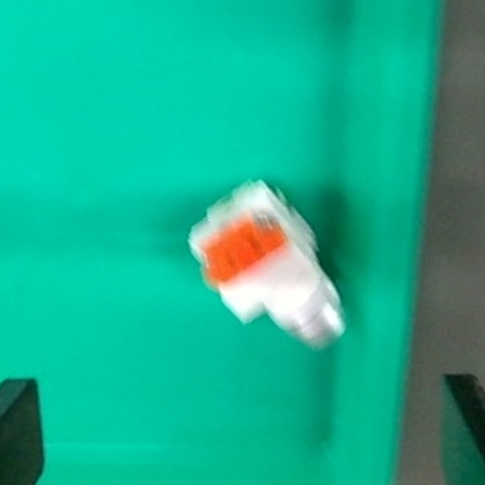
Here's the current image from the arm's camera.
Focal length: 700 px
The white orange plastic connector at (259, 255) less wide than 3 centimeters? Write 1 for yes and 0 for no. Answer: 0
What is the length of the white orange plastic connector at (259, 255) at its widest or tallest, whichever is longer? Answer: 7.3 centimeters
